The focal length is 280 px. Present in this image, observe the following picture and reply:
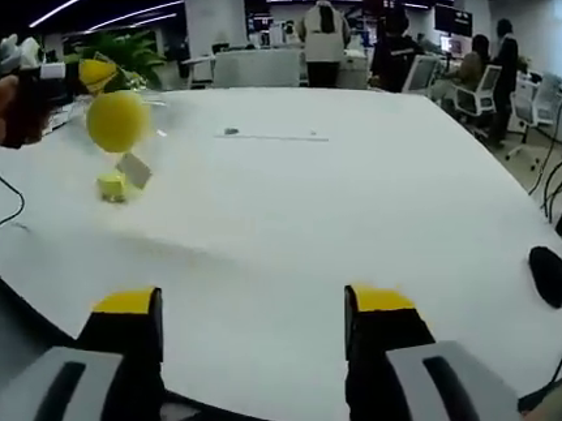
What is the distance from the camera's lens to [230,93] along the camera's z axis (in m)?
1.048

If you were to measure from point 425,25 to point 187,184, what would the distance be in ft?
19.011

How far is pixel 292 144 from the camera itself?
0.591 m

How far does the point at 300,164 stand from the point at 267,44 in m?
4.707

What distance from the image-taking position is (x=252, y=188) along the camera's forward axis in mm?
450

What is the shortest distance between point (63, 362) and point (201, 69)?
15.250ft

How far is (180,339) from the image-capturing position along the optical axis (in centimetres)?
23.3

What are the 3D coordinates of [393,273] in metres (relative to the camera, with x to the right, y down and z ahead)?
(0.130, 0.075, 0.295)

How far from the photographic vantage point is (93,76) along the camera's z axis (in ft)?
0.756

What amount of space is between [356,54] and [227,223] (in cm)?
301.7

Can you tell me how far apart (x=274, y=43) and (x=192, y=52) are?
1597mm

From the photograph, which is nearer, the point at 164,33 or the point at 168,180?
the point at 168,180

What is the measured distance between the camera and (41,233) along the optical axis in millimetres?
336

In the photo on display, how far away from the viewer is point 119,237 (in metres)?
0.347

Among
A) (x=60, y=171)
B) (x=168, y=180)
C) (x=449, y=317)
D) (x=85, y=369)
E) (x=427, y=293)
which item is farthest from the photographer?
(x=60, y=171)

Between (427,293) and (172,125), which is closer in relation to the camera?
(427,293)

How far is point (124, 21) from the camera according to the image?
12.752 ft

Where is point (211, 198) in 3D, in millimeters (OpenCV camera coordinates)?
(-110, -18, 428)

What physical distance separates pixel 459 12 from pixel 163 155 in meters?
3.488

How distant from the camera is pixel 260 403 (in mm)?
186

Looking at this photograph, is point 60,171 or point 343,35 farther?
point 343,35

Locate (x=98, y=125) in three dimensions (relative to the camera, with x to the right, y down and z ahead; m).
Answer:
(-0.208, -0.091, 0.252)

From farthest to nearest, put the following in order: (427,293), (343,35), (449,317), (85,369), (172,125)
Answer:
(343,35) > (172,125) > (427,293) > (449,317) > (85,369)
